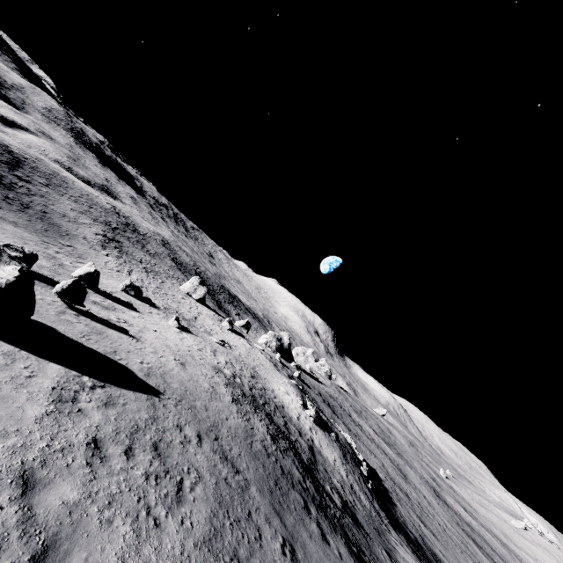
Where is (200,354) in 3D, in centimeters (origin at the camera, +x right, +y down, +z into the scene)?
(-746, 673, 2580)

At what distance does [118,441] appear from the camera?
8.72 meters

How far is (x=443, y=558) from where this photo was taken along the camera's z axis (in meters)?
34.3

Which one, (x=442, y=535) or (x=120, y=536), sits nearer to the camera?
(x=120, y=536)

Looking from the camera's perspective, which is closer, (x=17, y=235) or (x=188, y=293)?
(x=17, y=235)

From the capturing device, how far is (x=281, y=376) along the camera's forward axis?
4109cm

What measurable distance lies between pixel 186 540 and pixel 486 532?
110650 mm

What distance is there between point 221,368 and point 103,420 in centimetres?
1755

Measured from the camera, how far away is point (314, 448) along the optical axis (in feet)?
85.7

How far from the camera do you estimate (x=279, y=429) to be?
22.1 m

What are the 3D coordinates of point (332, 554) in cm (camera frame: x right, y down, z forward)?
(213, 1148, 1184)

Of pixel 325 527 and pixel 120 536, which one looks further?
pixel 325 527

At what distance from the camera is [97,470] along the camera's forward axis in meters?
7.29

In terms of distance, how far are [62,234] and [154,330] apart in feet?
95.9

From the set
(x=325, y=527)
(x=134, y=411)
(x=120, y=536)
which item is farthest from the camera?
(x=325, y=527)

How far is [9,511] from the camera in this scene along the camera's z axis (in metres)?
5.25

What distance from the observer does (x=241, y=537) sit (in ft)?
28.7

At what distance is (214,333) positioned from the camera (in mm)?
43969

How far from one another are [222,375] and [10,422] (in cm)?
1757

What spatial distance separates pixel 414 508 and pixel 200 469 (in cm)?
5076

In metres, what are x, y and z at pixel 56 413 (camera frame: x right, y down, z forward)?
(-6.49, 3.80, 8.13)

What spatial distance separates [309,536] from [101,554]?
30.8 feet

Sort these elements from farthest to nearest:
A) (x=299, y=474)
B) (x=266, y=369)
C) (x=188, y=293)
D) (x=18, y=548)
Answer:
(x=188, y=293), (x=266, y=369), (x=299, y=474), (x=18, y=548)
